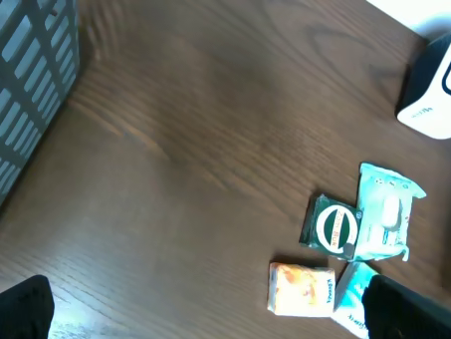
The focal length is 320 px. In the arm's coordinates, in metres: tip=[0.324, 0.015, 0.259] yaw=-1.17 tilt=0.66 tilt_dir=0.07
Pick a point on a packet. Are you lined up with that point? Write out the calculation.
Packet: pixel (387, 190)
Going straight down, the gripper lands at: (143, 250)
Error right in the picture ≈ 0.301 m
Error up in the picture ≈ 0.075 m
Picture right, in the arm's axes = (cos(yaw), sin(yaw)) = (cos(-1.17), sin(-1.17)) = (0.390, -0.921)
Picture up, in the arm's axes = (-sin(yaw), cos(yaw)) = (0.921, 0.390)
Move = error right · picture right + error up · picture up = 0.301 · (0.390, -0.921) + 0.075 · (0.921, 0.390) = (0.186, -0.248) m
Target = tip + move = (0.324, 0.015) + (0.186, -0.248) = (0.510, -0.233) m
Distance to move = √(0.186² + (-0.248)²) = 0.310 m
Lined up (within 0.02 m)? 0.310 ≥ 0.02, so no
